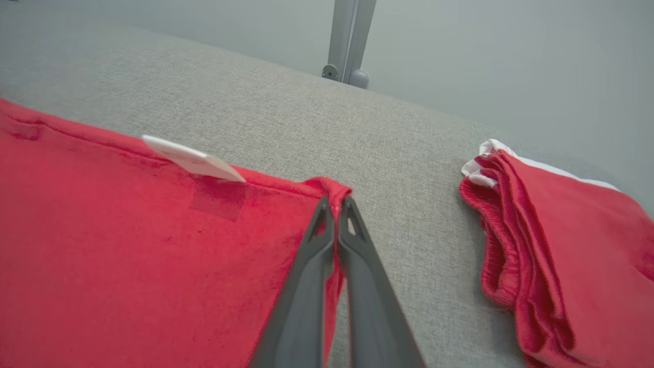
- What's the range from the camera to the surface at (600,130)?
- About 474 mm.
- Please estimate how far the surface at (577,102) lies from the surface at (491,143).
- About 455 mm.
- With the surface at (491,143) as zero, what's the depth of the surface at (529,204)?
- About -47 mm.
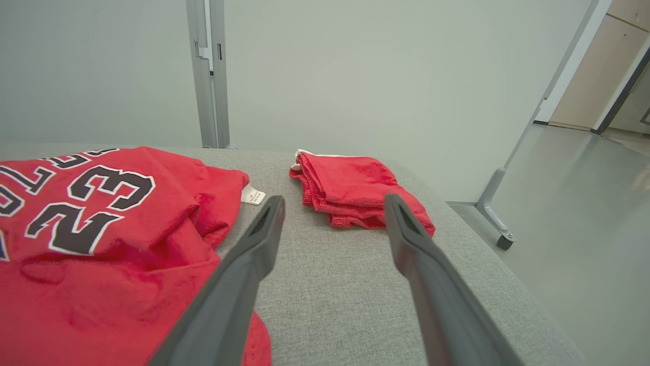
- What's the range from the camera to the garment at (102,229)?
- About 193 mm.
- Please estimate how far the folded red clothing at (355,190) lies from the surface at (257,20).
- About 529 mm.
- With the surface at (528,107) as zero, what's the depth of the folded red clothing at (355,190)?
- About -528 mm.
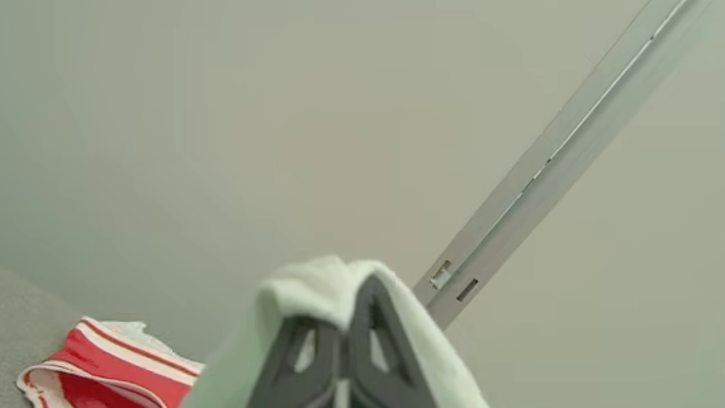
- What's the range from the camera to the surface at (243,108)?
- About 672 mm.
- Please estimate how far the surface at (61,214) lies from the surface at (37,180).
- About 45 mm.
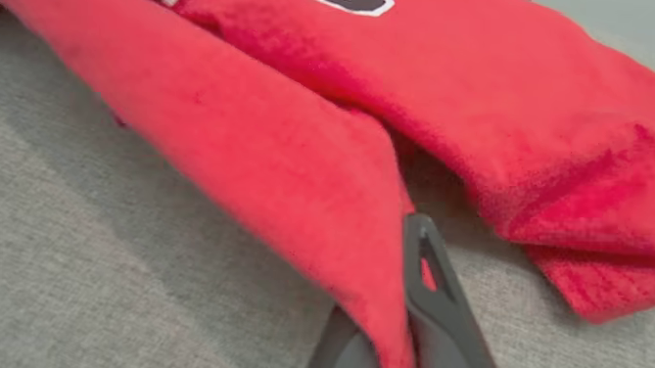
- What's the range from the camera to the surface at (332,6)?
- About 156 mm.
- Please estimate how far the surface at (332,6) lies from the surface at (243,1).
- About 29 mm.
